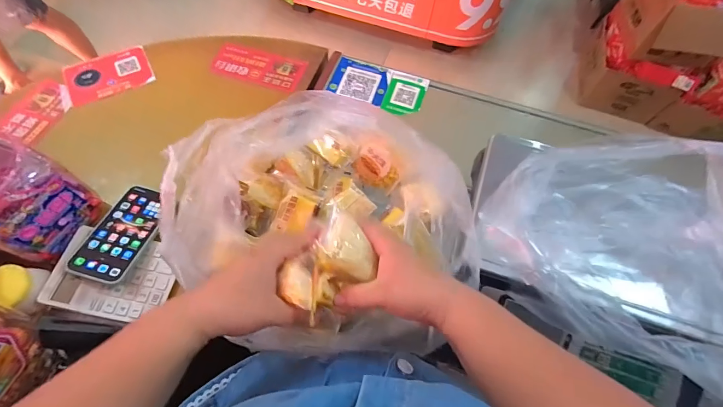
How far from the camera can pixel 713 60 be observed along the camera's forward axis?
1579 mm

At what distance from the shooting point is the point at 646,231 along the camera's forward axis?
479 millimetres

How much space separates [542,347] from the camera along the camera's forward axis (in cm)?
29.2

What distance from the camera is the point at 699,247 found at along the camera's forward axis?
456 mm

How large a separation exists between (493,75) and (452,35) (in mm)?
366

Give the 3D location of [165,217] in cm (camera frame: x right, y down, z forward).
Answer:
(-23.7, 1.8, 43.0)

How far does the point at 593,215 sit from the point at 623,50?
1700 millimetres

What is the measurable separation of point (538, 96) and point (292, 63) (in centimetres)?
177.3

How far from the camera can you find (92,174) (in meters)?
0.769

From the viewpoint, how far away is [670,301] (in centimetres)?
45.1

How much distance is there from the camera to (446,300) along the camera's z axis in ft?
1.095

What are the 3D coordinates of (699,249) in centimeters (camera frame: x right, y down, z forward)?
(43.5, 5.9, 45.6)

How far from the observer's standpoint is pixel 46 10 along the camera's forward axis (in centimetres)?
135.6

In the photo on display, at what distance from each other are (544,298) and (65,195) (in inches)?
26.01

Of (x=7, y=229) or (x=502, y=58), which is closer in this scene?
(x=7, y=229)

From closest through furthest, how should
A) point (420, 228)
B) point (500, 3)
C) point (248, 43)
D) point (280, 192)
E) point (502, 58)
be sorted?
point (420, 228) → point (280, 192) → point (248, 43) → point (500, 3) → point (502, 58)

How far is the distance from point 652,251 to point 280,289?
1.540 ft

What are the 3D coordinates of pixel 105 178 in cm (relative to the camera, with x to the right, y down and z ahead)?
(-56.9, -5.6, 78.8)

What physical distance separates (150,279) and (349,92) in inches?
19.41

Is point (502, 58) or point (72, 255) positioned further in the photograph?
point (502, 58)

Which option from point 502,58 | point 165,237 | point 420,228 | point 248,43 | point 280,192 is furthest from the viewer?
point 502,58

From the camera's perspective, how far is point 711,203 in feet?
1.529

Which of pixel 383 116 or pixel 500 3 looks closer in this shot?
pixel 383 116
